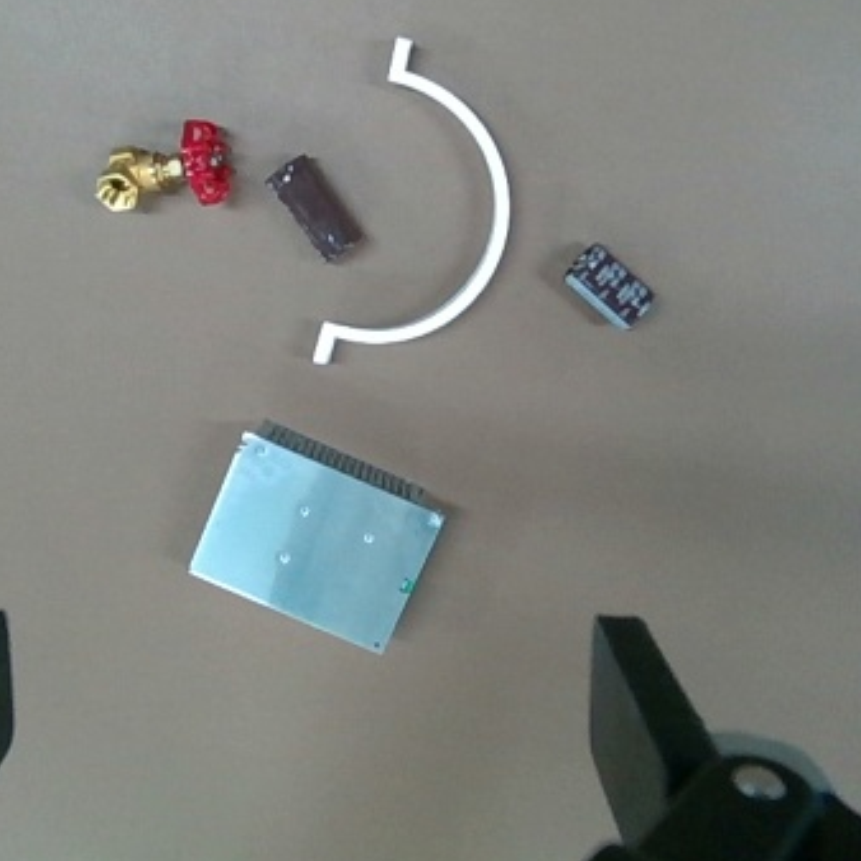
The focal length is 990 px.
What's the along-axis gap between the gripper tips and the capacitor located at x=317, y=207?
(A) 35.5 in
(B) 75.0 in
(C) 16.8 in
C
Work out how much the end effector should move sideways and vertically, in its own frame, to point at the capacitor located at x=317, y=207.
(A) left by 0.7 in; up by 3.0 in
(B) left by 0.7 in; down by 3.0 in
A
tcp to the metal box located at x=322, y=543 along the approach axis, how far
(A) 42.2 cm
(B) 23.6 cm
A
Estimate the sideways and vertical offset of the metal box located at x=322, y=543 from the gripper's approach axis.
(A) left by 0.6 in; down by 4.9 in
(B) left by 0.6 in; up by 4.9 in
A
